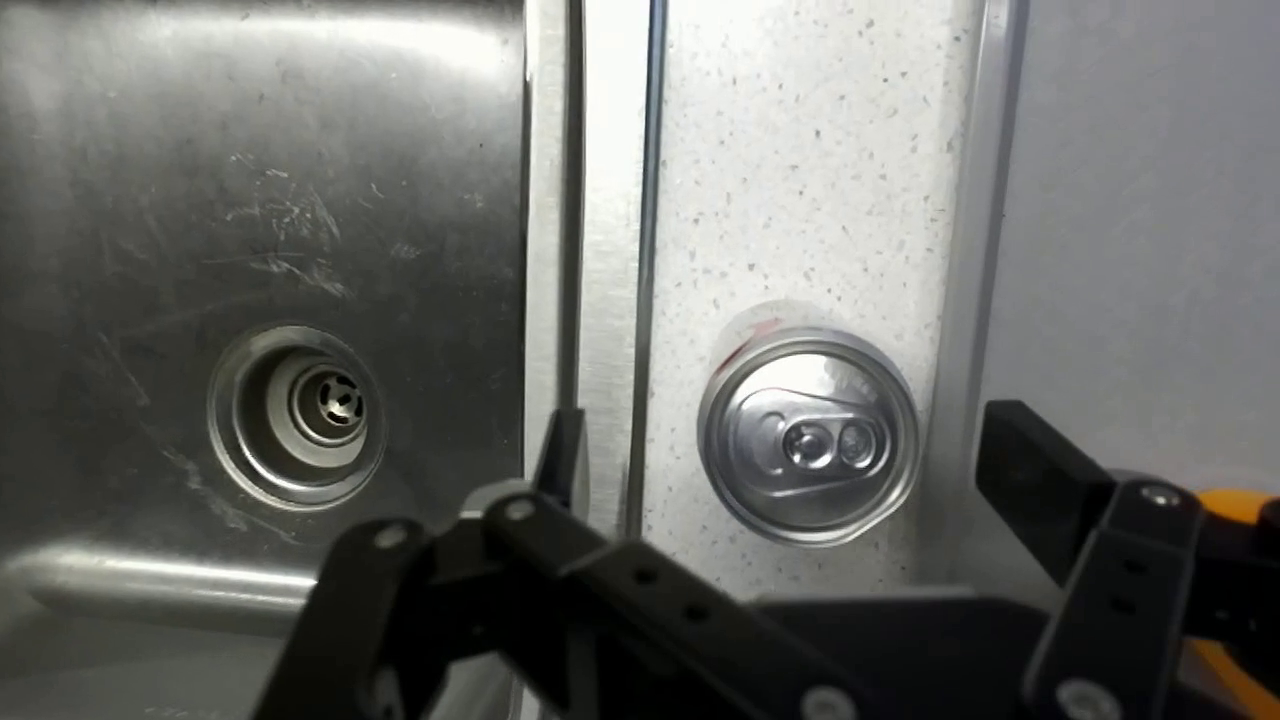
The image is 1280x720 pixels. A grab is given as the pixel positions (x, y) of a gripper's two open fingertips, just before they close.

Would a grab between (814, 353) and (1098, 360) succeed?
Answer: No

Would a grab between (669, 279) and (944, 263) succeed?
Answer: No

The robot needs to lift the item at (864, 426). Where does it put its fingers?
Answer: [[674, 455], [933, 371]]

